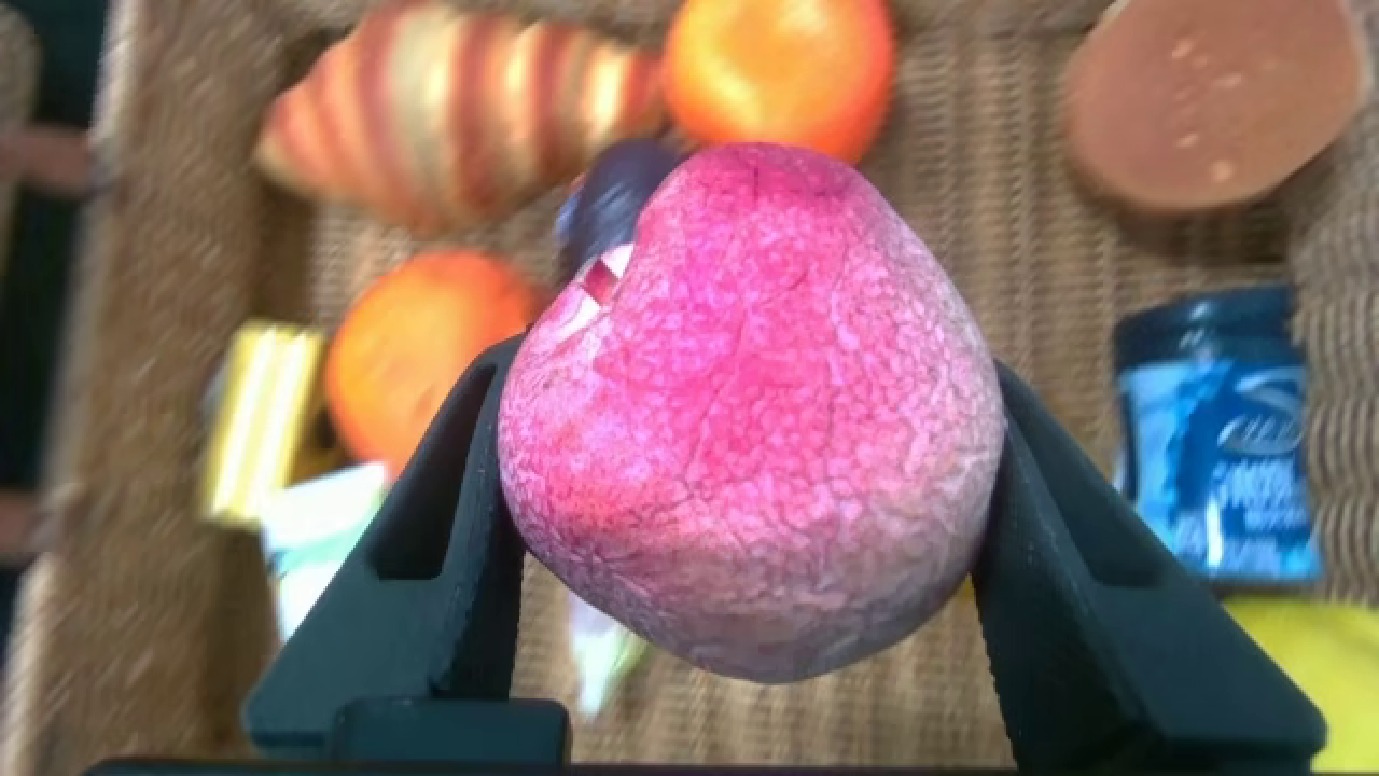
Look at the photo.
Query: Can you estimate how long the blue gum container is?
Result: About 81 mm
